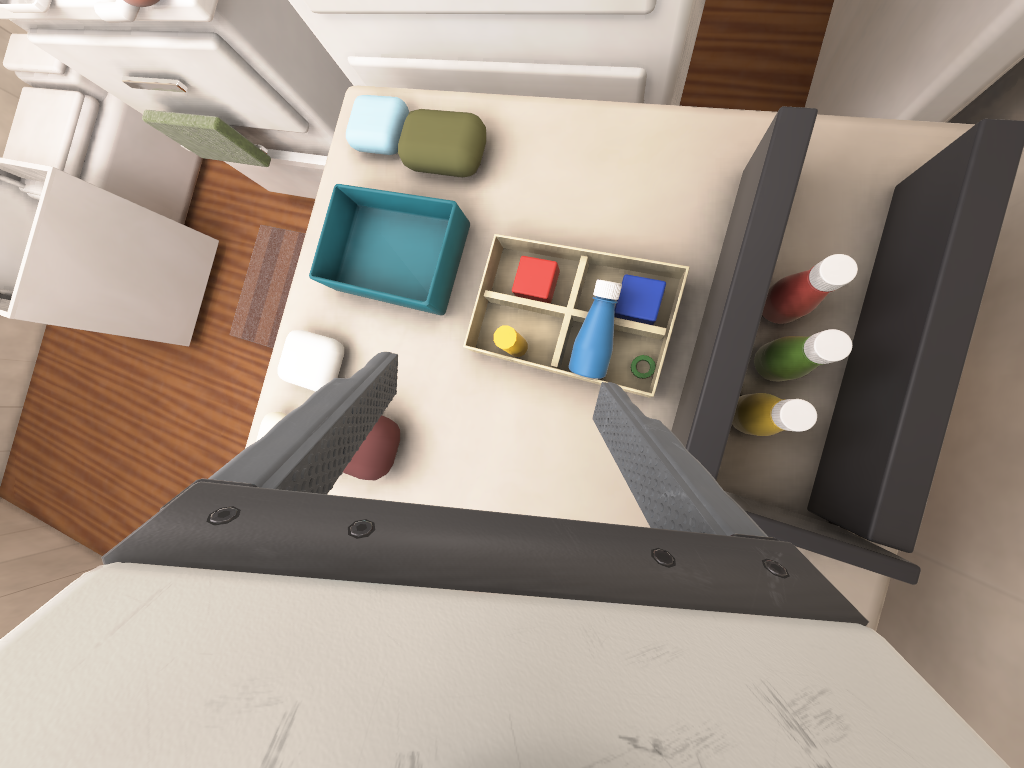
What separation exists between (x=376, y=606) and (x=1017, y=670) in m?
0.664

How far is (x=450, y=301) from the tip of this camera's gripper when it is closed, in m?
0.301

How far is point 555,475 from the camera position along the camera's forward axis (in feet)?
1.410

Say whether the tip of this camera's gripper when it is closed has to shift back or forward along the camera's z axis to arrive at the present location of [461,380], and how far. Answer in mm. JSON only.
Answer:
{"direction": "forward", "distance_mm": 259}

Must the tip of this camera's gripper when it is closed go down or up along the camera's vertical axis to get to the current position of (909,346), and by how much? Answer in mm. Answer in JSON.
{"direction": "up", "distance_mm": 32}

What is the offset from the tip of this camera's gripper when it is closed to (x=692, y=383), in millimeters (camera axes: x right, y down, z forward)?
(185, -2, 152)

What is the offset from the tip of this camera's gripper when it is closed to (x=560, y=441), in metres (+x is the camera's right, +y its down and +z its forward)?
(0.064, 0.066, 0.223)

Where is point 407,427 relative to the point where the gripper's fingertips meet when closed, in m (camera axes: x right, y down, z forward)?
(-0.130, 0.055, 0.273)

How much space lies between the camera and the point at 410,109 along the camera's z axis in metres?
0.516

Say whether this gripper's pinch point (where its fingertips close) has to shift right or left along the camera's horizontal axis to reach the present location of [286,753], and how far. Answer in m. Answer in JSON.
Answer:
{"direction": "left", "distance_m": 0.016}

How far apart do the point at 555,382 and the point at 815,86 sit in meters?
1.178

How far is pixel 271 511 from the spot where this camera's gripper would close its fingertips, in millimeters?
147

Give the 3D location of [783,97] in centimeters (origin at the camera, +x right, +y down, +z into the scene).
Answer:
(87.7, -92.5, 117.9)

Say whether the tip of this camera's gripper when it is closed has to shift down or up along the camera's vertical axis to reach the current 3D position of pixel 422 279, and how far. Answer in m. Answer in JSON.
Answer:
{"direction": "up", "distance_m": 0.141}

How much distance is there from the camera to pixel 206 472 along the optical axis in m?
1.643

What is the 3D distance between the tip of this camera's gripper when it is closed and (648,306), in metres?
0.251

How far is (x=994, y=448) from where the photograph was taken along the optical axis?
1.456 ft

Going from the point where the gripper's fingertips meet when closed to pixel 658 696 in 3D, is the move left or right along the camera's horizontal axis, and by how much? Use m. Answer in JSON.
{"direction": "right", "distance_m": 0.026}

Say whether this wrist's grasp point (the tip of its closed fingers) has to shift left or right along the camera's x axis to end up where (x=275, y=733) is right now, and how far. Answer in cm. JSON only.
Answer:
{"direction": "left", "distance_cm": 1.8}

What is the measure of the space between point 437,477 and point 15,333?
2885 millimetres
